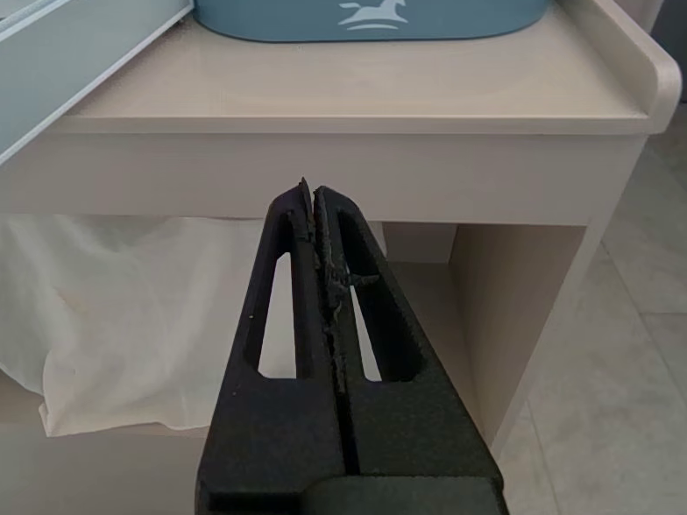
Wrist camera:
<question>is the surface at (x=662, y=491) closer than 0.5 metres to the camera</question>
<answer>No</answer>
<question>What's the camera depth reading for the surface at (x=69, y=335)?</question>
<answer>I'd estimate 0.700 metres.</answer>
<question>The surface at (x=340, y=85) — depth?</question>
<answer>The camera is 0.432 metres from the surface at (x=340, y=85).</answer>
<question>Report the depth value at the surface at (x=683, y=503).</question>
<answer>Its depth is about 1.157 metres.</answer>
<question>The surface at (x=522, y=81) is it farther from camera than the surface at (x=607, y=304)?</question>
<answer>No</answer>
